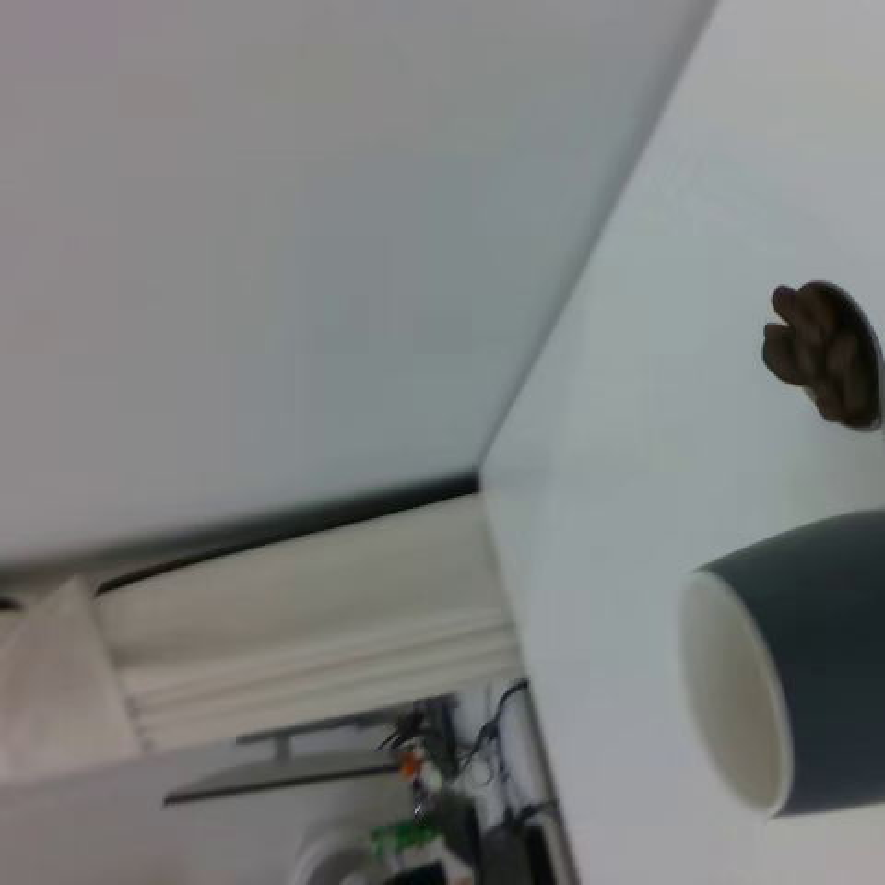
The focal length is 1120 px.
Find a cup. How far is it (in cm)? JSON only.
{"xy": [808, 627], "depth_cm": 32.2}
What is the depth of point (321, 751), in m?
2.022
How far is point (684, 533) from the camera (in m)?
0.584
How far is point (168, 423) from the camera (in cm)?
74.6
